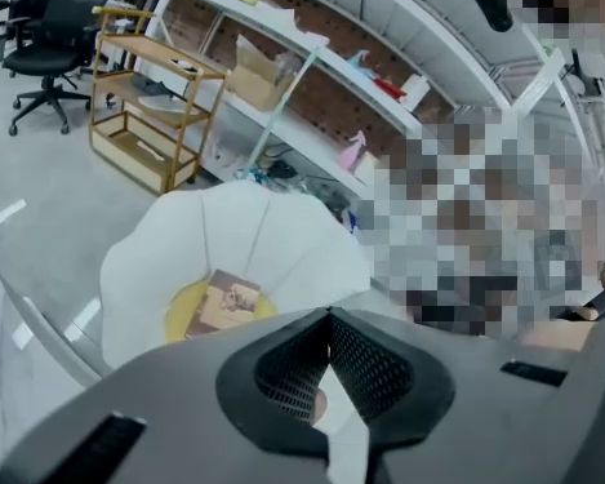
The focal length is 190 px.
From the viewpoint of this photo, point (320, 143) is 1047 mm away.
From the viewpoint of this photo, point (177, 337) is 476 mm away.
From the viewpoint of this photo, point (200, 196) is 573 mm away.
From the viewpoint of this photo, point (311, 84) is 1130 mm away.
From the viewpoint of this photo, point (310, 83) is 1125 mm away.
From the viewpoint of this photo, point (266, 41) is 973 mm away.
